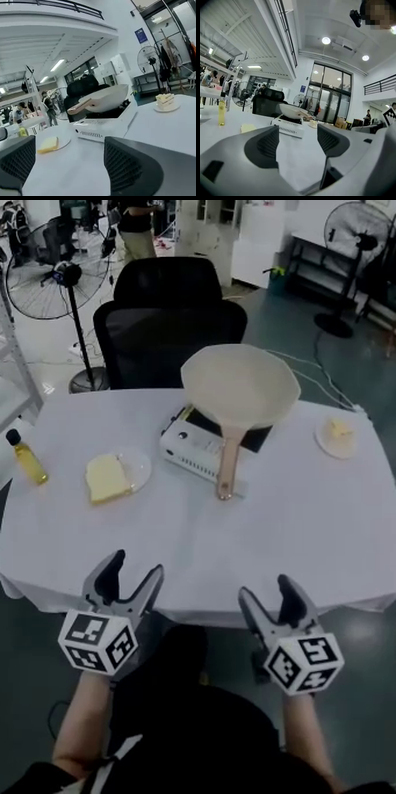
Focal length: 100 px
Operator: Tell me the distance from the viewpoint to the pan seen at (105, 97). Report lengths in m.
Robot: 0.43
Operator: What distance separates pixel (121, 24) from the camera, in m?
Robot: 3.08
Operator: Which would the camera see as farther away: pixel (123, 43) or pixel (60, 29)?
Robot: pixel (123, 43)
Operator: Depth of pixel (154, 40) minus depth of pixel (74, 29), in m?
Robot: 0.82
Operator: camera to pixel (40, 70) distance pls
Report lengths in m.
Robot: 3.68
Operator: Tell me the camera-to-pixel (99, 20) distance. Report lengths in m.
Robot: 2.58
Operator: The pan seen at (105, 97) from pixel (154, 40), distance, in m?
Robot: 3.42
